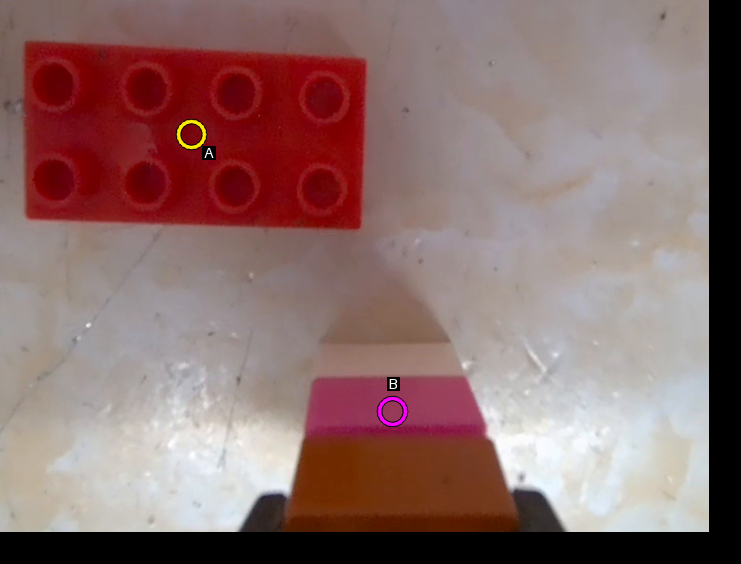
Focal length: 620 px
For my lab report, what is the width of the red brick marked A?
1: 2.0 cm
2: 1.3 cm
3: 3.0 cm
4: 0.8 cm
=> 3
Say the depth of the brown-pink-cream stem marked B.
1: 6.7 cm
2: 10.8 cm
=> 2
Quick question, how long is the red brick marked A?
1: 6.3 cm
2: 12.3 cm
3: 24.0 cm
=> 1
